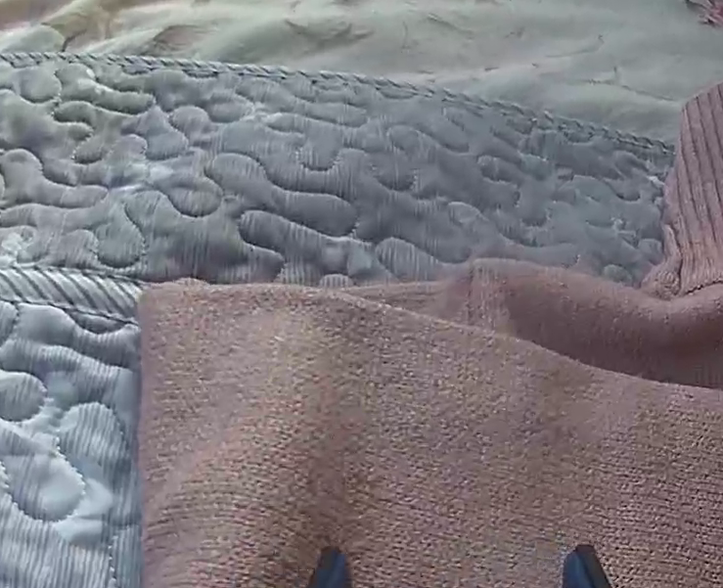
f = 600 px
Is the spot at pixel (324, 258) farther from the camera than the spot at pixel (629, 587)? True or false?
True
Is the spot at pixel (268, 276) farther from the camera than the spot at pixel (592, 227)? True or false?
False
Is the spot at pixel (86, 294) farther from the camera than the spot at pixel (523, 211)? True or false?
False
